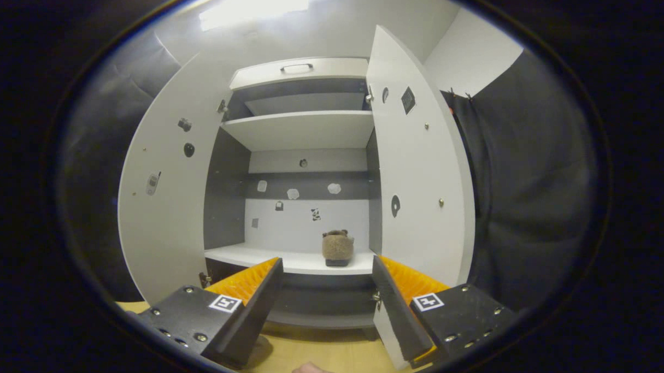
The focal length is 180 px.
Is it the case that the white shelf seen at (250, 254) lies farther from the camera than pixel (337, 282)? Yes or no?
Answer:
No
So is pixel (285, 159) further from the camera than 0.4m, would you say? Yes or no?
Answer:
Yes
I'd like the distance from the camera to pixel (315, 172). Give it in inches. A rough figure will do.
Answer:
Approx. 27in
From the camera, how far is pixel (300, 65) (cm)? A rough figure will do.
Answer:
Approx. 48cm
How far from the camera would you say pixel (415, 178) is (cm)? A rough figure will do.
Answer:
Approx. 22cm
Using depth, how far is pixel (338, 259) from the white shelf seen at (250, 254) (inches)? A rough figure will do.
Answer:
Approx. 10in
